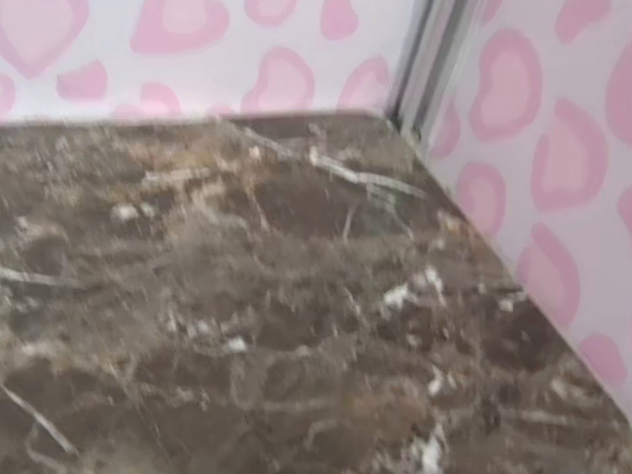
Which is farther from the spot the photo was taken from, the surface at (174, 419) or the surface at (342, 284)?
surface at (342, 284)
Give me the depth of the surface at (10, 160). [m]
0.35
What's the depth to the surface at (118, 112) in m?
0.44
The surface at (10, 160) is how far from the surface at (342, 284) in m?
0.21
Depth reading at the surface at (579, 212) in m?
0.41
the depth at the surface at (585, 178) in m?
0.41
